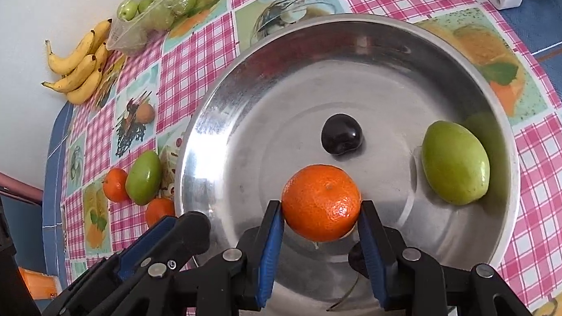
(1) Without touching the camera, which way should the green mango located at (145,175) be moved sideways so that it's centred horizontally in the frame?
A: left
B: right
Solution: B
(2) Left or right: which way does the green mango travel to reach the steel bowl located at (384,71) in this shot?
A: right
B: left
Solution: A
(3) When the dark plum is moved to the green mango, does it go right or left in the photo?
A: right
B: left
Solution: B
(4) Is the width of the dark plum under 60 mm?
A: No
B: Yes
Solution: B
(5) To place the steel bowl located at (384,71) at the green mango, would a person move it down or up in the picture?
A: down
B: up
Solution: A
